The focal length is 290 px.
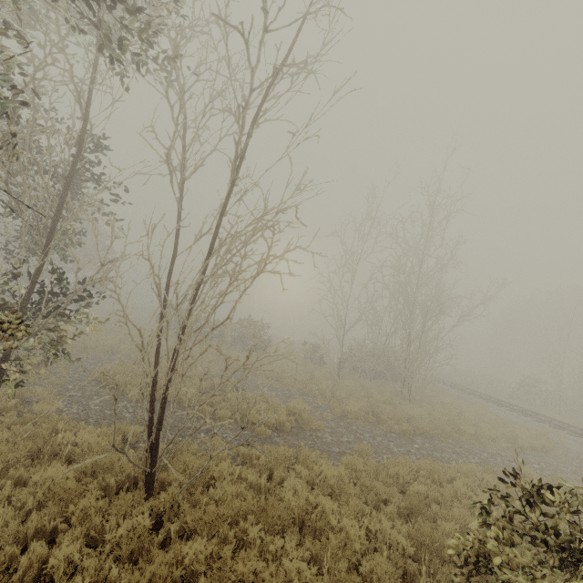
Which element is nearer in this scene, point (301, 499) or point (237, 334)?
point (301, 499)

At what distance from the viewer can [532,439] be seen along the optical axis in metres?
14.7

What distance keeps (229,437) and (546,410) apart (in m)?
27.0

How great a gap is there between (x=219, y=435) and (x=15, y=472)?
456 centimetres

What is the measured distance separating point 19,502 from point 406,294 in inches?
847

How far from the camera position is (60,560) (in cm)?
377

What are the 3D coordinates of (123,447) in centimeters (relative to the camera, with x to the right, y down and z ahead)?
(-432, 402, 749)

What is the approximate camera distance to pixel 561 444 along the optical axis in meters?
14.5

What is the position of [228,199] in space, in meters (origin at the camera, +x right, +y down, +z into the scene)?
(-1.26, -1.84, 5.79)

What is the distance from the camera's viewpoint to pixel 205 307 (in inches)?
301

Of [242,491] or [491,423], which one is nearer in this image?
[242,491]

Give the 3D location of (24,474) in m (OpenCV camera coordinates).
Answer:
(-5.00, 3.42, 5.45)

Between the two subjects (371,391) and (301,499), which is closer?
(301,499)

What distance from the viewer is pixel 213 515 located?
16.2ft

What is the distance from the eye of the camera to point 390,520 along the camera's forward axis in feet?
19.0

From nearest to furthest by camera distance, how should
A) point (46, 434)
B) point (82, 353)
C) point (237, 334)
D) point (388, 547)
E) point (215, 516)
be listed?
point (215, 516) < point (388, 547) < point (46, 434) < point (82, 353) < point (237, 334)

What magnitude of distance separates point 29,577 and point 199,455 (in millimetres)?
4273

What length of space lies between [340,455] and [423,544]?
4399 mm

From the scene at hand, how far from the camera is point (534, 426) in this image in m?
16.8

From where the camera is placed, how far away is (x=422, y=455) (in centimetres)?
1072

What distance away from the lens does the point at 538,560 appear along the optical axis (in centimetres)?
328

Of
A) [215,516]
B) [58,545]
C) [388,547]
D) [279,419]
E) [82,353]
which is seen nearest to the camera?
[58,545]

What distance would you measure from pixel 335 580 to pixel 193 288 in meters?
5.07
